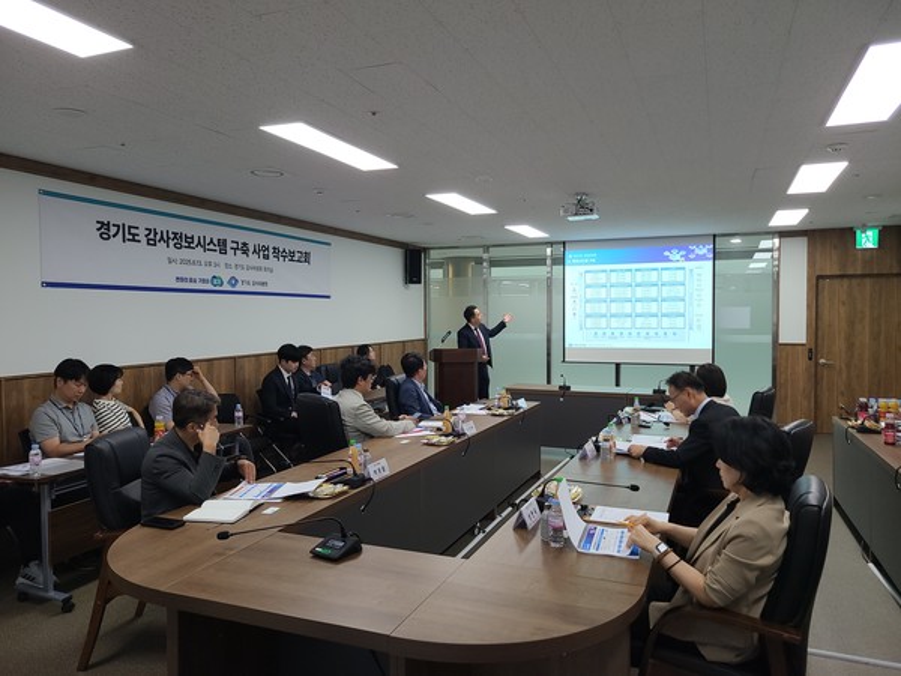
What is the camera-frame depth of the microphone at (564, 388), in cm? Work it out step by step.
Edges: (561, 373), (561, 400)
Real size across the view ≈ 32.6 cm
Size in the image = 400 − 373 = 27 px
Focal length ≈ 680 px
Depth = focal length × real size ÷ size in the image = 680 × 32.6 ÷ 27 = 821.0 cm
